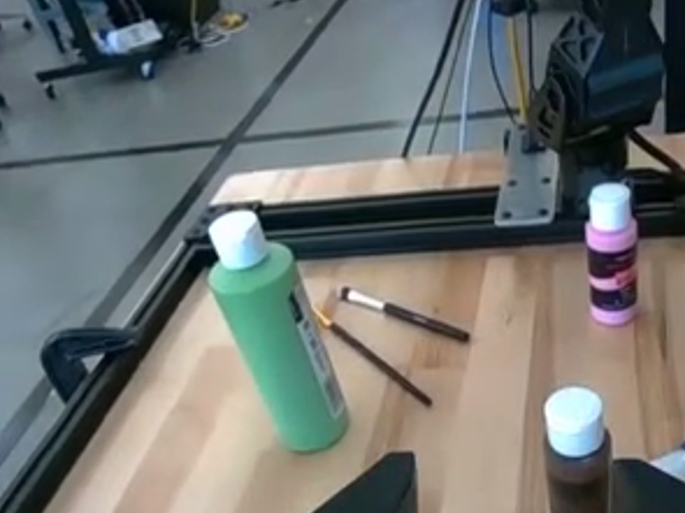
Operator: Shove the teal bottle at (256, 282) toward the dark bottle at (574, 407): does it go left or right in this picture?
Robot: right
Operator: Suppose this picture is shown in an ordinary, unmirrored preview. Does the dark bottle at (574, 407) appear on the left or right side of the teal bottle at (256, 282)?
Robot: right
